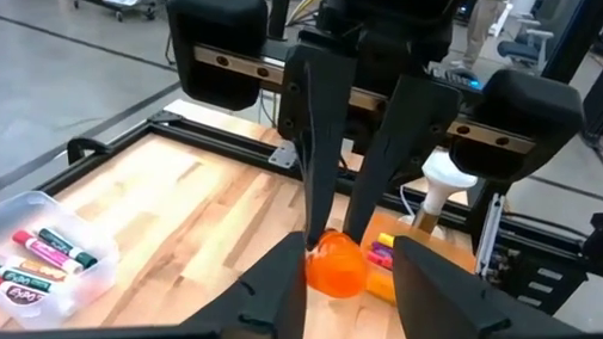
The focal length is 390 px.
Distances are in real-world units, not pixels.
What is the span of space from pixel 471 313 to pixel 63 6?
17.336 ft

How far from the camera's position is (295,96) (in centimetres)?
17.4

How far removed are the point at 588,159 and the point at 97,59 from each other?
14.003 feet

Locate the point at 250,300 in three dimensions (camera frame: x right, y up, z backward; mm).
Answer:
(-9, -23, -67)

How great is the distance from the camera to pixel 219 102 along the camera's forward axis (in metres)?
0.211

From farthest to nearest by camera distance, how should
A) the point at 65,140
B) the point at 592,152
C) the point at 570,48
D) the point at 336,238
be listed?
the point at 592,152 → the point at 65,140 → the point at 570,48 → the point at 336,238

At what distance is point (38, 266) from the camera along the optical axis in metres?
0.527

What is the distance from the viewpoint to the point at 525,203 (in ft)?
8.075

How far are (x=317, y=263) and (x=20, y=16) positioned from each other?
16.115ft

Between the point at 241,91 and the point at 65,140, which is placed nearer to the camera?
the point at 241,91

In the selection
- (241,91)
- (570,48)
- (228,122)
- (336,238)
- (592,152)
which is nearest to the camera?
(336,238)

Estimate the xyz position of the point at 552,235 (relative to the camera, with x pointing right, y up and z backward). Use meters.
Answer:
(0.514, -0.136, -0.760)

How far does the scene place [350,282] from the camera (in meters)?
0.125

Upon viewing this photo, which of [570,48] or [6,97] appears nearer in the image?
[570,48]

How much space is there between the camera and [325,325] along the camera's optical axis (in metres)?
0.535

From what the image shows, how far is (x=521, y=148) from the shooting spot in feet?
0.596

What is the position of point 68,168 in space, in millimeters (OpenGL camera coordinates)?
(-415, 0, -707)

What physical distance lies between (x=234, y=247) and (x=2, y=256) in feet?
1.030

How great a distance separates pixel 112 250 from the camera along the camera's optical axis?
532 millimetres

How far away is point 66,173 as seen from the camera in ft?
2.286

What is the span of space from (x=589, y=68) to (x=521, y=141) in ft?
17.060

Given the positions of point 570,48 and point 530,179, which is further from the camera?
point 530,179

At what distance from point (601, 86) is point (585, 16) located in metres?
3.735
